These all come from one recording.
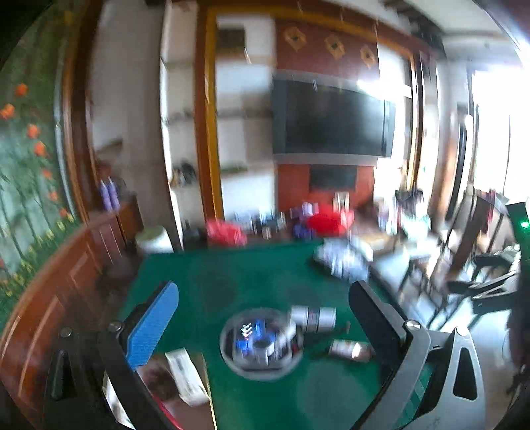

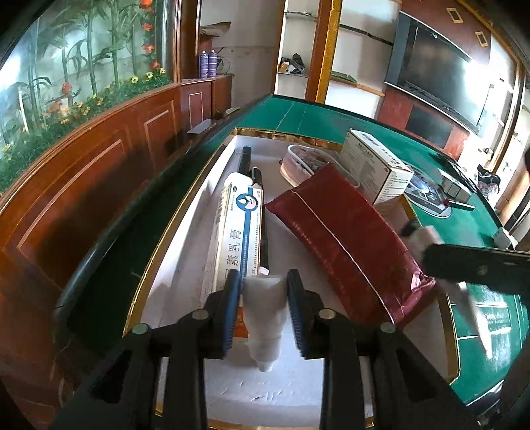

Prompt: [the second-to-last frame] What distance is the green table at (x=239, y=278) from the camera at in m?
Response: 0.61 metres.

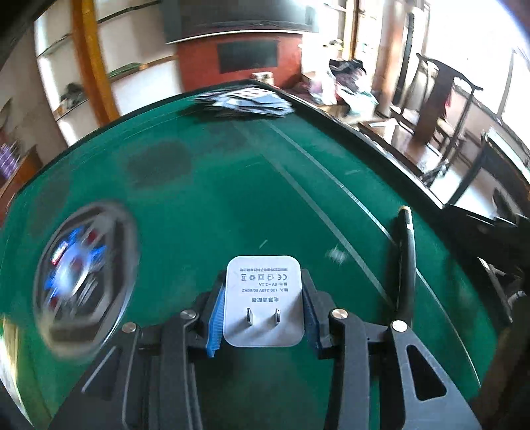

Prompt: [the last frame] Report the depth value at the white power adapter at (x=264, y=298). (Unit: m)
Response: 0.10 metres.

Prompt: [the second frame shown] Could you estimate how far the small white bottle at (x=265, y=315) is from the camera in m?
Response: 0.10 metres.

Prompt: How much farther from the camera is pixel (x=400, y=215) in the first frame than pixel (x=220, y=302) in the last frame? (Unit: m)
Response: 1.58 metres.

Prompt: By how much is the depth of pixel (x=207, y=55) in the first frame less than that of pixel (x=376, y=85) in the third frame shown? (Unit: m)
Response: 0.72 metres.

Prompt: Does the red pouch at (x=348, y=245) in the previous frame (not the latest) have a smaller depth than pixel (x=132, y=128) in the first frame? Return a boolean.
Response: True

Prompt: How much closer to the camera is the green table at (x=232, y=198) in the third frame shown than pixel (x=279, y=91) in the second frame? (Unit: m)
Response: 1.17 metres.

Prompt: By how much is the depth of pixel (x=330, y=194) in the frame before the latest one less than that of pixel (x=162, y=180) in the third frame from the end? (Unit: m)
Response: 1.38 metres.

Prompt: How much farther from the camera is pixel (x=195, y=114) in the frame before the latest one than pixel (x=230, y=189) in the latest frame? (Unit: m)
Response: 1.03 metres.

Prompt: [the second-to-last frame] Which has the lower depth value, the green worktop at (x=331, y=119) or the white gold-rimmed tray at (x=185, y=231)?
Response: The white gold-rimmed tray.

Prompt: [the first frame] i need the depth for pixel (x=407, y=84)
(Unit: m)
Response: 1.47 metres.

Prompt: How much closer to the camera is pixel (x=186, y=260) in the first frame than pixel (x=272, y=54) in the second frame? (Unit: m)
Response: 0.54 metres.

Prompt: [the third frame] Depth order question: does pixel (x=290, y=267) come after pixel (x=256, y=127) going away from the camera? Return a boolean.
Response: False

